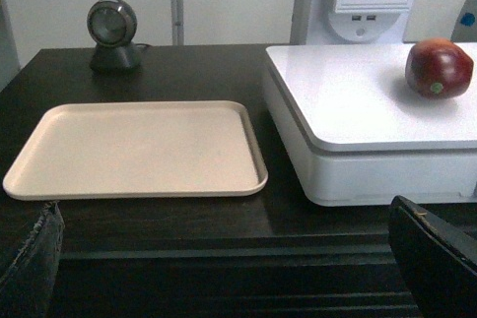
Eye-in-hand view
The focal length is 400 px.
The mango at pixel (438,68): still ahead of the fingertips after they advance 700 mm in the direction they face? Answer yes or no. no
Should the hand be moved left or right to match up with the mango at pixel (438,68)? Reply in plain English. Measured against the claw, the mango at pixel (438,68) lies right.
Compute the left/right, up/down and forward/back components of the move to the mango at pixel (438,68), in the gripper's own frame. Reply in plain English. Measured from the fingertips in the tool frame, the mango at pixel (438,68) lies 249 mm to the right, 79 mm down and 303 mm forward.
